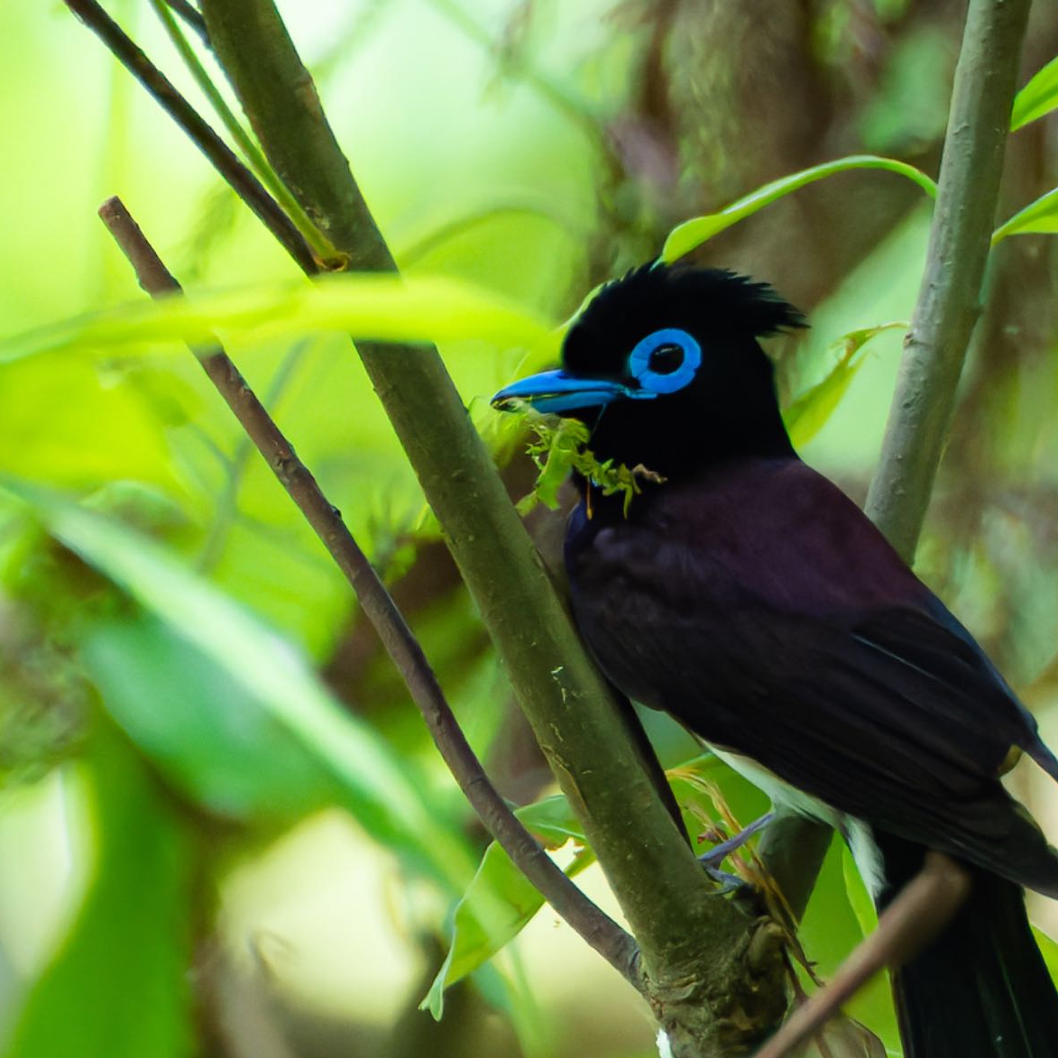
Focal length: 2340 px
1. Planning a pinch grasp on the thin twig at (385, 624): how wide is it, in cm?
The thin twig at (385, 624) has a width of 0.5 cm.
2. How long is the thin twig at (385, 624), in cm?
The longest measurement of the thin twig at (385, 624) is around 13.7 cm.
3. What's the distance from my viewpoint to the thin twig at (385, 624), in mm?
The thin twig at (385, 624) appears at a camera distance of 341 mm.
